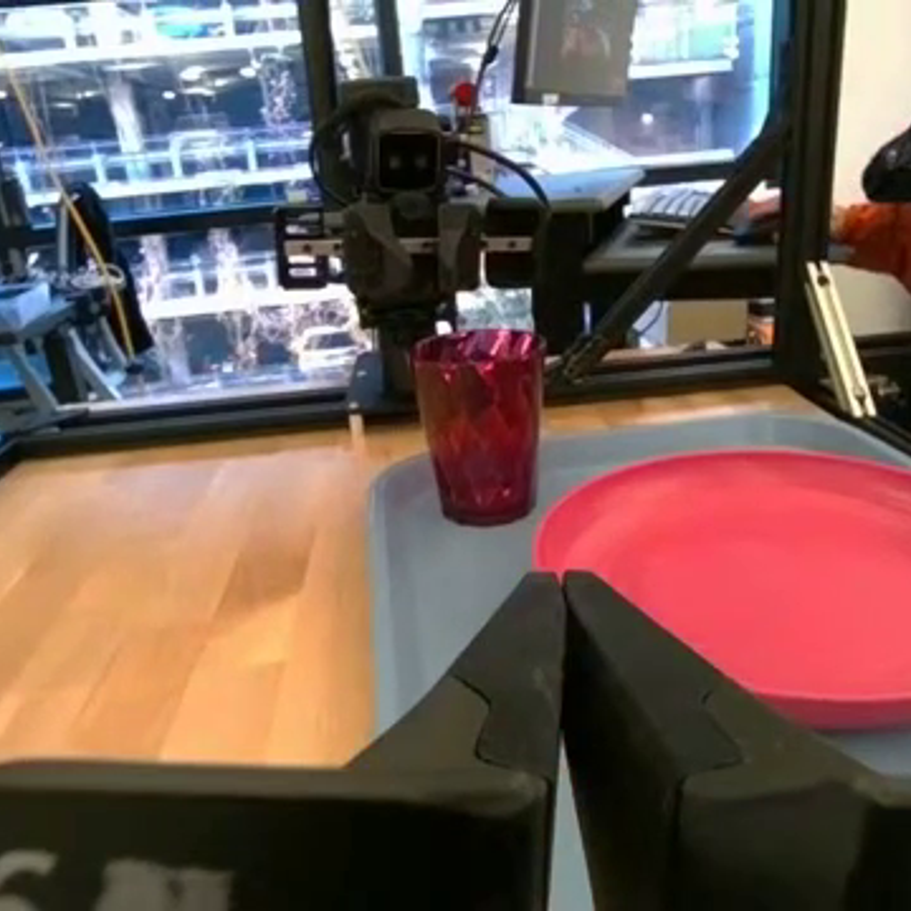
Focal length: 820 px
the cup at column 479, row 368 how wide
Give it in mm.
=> Roughly 74 millimeters
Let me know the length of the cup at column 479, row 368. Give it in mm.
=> Roughly 129 millimeters
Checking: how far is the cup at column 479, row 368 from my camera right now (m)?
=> Roughly 0.507 meters
